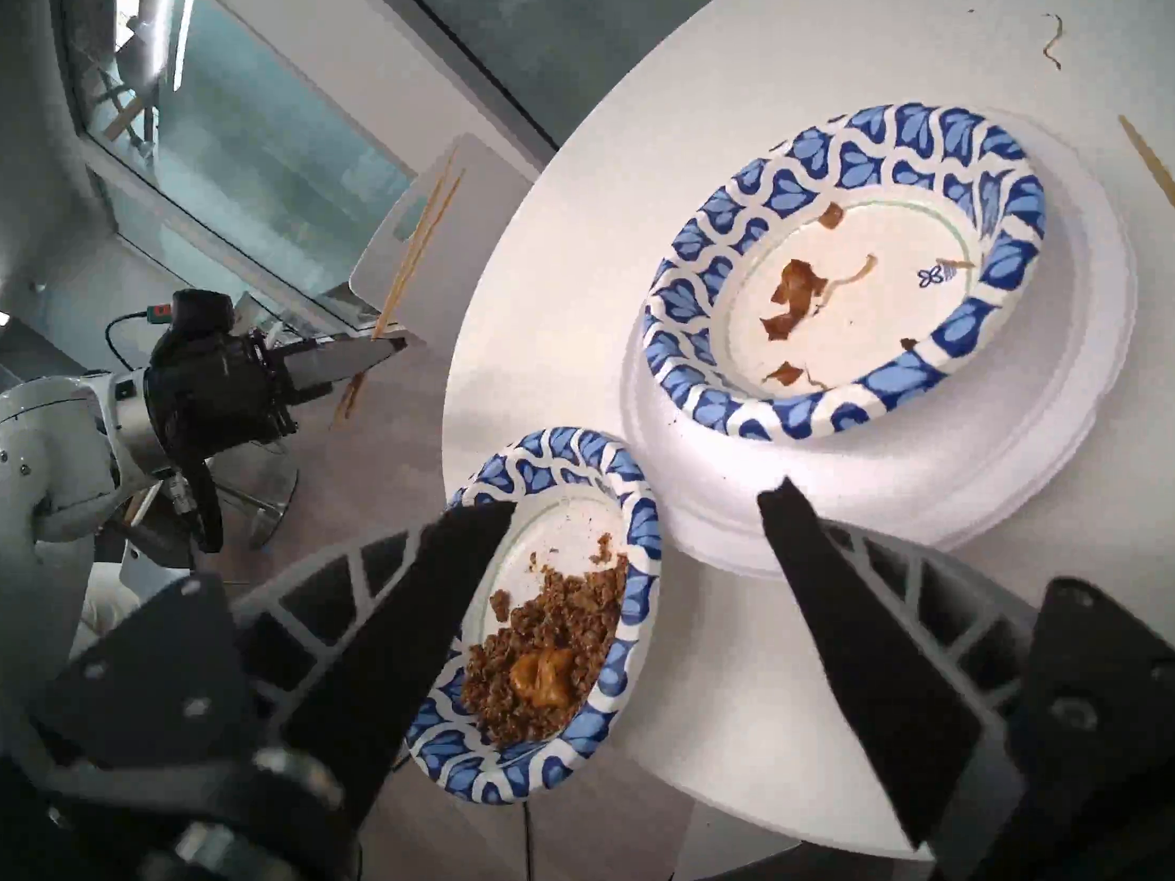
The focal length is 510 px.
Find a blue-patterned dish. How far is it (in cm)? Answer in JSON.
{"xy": [914, 203], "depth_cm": 24.1}
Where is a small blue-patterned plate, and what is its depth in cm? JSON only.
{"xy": [575, 484], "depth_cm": 29.3}
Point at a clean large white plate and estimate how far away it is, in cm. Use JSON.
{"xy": [951, 462], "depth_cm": 17.3}
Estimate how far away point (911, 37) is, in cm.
34.9
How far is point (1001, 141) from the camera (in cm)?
17.7
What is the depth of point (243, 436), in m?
0.319
